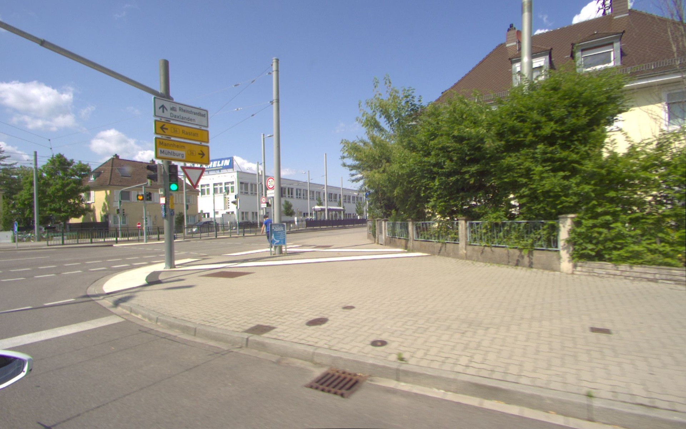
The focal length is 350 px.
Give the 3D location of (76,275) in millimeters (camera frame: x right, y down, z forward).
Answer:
(-7715, 1498, 10129)

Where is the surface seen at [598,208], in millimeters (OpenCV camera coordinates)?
(5252, -240, 7229)

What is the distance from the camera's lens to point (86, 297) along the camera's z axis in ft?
23.7

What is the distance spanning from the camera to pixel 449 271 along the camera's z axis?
8.77 metres

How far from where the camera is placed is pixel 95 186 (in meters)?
43.4

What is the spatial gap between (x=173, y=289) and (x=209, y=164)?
216 inches

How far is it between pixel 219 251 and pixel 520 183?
13.8 m

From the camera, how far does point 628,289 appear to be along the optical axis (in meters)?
6.13

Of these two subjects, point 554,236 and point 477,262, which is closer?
point 554,236

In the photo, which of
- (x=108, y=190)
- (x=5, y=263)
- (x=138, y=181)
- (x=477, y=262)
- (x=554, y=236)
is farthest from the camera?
(x=138, y=181)

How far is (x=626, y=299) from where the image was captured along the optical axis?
545 centimetres

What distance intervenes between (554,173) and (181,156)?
10.5 m

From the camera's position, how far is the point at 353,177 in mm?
18377

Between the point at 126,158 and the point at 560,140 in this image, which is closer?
the point at 560,140

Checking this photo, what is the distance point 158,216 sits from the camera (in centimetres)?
4784

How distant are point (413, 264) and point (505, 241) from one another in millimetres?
2511

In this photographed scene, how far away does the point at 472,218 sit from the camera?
34.5ft

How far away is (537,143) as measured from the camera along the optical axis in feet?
26.7

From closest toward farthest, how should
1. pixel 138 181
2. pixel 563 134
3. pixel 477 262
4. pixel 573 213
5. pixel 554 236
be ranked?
pixel 563 134 → pixel 554 236 → pixel 573 213 → pixel 477 262 → pixel 138 181

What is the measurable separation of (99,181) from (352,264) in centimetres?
4575

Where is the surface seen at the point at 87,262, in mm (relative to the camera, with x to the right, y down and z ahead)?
(-9250, 1426, 12691)

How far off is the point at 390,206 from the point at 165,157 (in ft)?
36.4
